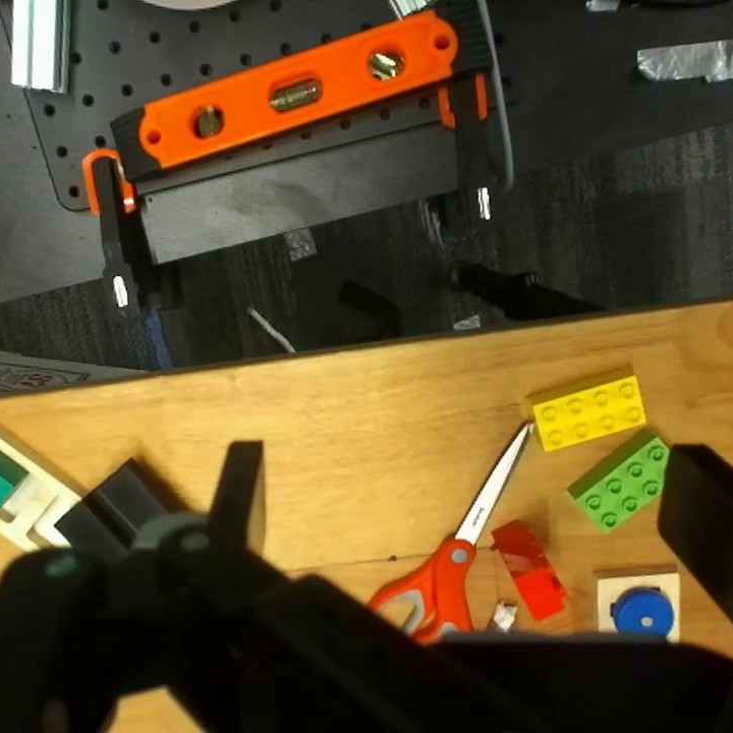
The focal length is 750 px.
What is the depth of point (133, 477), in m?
0.467
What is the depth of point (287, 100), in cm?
45.1
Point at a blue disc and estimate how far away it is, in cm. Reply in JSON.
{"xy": [642, 607], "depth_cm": 48.5}
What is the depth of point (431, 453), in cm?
48.2
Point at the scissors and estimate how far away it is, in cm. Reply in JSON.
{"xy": [430, 586], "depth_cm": 49.5}
